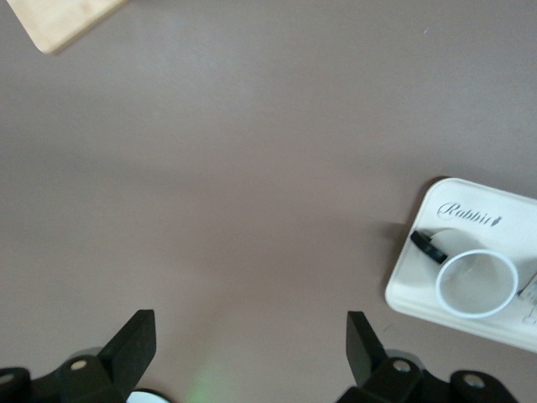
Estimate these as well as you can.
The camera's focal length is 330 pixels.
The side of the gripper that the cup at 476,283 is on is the right.
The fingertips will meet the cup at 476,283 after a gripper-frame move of 30.1 cm to the right, 7.5 cm down and 28.9 cm forward.
